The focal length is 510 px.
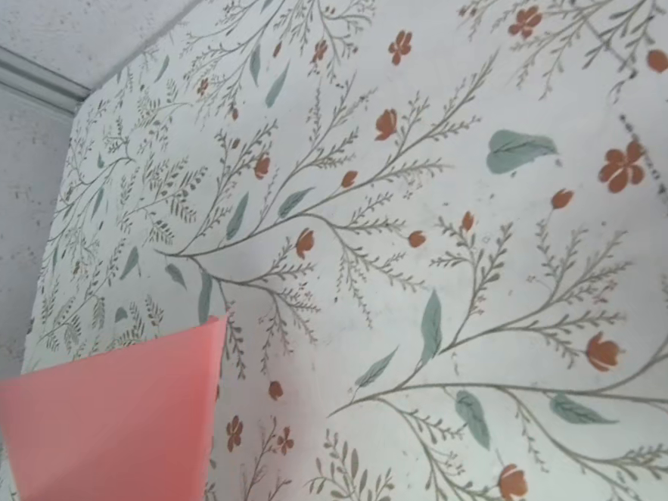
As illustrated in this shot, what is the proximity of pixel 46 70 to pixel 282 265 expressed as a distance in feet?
1.785

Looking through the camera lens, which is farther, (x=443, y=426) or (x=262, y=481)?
(x=262, y=481)

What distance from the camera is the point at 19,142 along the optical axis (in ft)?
2.315

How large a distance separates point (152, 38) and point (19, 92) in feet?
0.699

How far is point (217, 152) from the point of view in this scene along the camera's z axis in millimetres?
391

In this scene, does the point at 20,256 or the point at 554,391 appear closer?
the point at 554,391

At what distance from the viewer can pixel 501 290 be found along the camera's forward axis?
185 millimetres

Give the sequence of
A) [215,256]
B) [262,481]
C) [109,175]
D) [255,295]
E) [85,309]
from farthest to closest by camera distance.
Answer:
1. [109,175]
2. [85,309]
3. [215,256]
4. [255,295]
5. [262,481]

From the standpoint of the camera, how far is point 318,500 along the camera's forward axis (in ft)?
0.764

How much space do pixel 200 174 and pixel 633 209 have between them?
31.5 centimetres

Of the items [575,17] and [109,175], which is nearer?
[575,17]

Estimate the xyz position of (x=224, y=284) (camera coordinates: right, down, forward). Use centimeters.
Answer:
(-6.3, 2.1, 33.9)

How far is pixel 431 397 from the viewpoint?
0.649ft

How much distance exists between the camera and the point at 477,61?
223mm

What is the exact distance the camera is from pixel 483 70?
219mm

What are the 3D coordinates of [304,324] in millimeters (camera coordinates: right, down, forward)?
(-13, 36, 271)

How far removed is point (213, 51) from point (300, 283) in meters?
0.231

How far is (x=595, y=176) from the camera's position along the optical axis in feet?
0.547

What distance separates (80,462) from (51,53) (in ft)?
1.899

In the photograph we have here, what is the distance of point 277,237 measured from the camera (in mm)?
309

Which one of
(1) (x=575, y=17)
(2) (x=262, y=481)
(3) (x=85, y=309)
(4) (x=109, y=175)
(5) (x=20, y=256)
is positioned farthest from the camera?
(5) (x=20, y=256)

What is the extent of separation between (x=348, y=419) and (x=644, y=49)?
0.185 meters

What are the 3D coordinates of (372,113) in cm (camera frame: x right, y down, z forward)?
(2.2, -6.6, 27.0)
